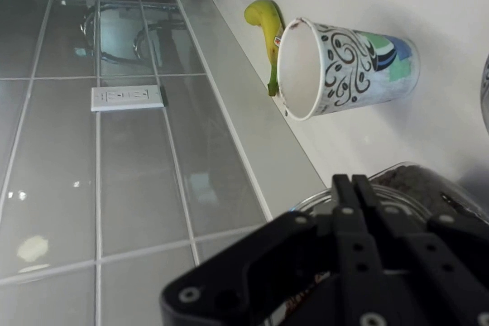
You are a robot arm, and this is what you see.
Measuring x from the photo's centre, increasing to the left, is the outlet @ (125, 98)'s horizontal error positive or negative?
positive
If the picture were gradually cropped from its left side, which of the paper cup or the banana would survive longer?
the paper cup
Suppose a light puff of air blows the outlet slightly toward the camera's right. Do the outlet and the banana end up further apart or closer together?
closer together
Suppose a lens blur is added that grows stronger with distance from the camera. Which of the paper cup or the outlet would be less blurred?
the paper cup
If objects in the photo were listed from top to bottom, which of the outlet or the banana would come later?
the outlet
Between the paper cup and the image centre, which has the smaller pixel x-coordinate, the centre or the object?
the centre
